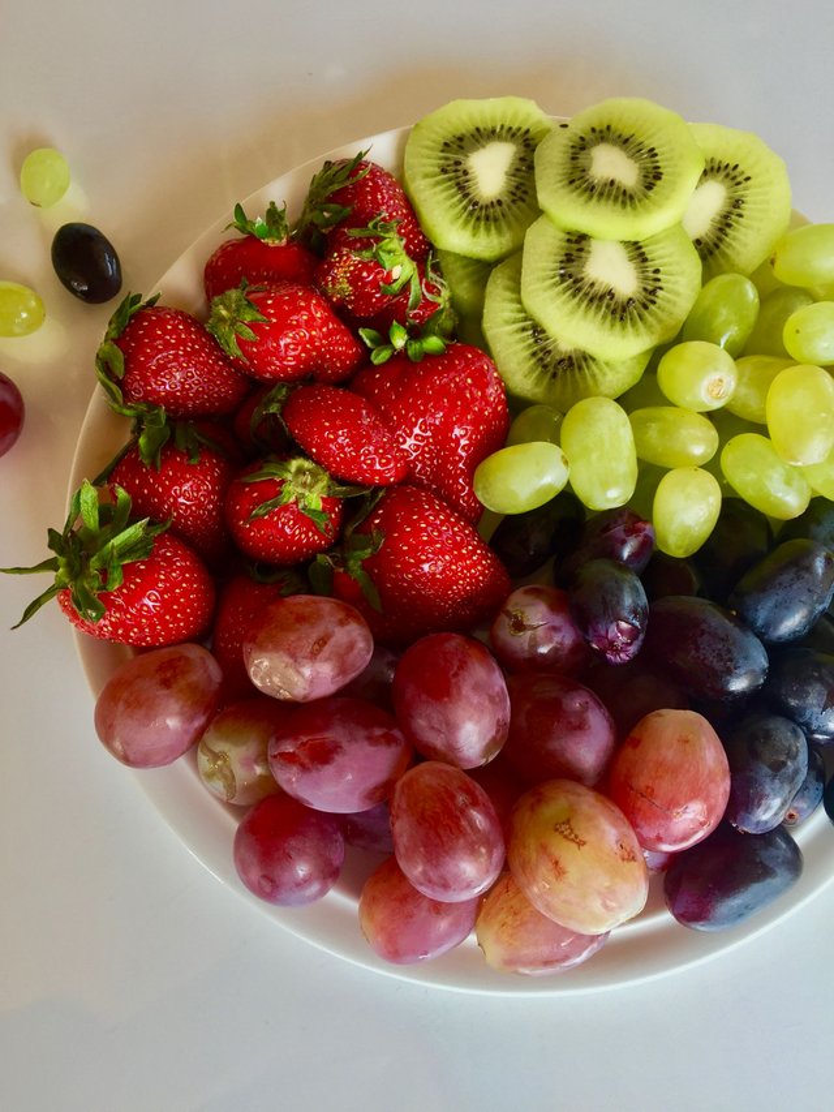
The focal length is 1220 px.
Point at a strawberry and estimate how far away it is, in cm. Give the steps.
Pixel: (416, 569)
Opposite edges: (321, 558), (507, 593)
Apparent size = √((507 - 321)² + (593 - 558)²) = 189 px
True size ≈ 4.7 cm
Distance from the camera = focal length × true size / apparent size = 1220 × 4.7 / 189 = 30.3 cm
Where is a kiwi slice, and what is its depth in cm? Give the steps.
Pixel: (609, 287)
Opposite edges: (521, 279), (696, 295)
Apparent size = √((696 - 521)² + (295 - 279)²) = 176 px
True size ≈ 4.5 cm
Distance from the camera = focal length × true size / apparent size = 1220 × 4.5 / 176 = 31.2 cm
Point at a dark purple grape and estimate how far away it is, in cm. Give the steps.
Pixel: (730, 876)
Opposite edges: (666, 904), (799, 849)
Apparent size = √((799 - 666)² + (904 - 849)²) = 144 px
True size ≈ 3.3 cm
Distance from the camera = focal length × true size / apparent size = 1220 × 3.3 / 144 = 28.0 cm
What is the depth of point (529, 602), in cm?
28.9
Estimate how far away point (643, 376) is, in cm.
33.1
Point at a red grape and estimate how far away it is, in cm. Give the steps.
Pixel: (446, 832)
Opposite edges: (420, 764), (471, 898)
Apparent size = √((471 - 420)² + (898 - 764)²) = 143 px
True size ≈ 3.0 cm
Distance from the camera = focal length × true size / apparent size = 1220 × 3.0 / 143 = 25.6 cm
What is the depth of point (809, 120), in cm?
36.5
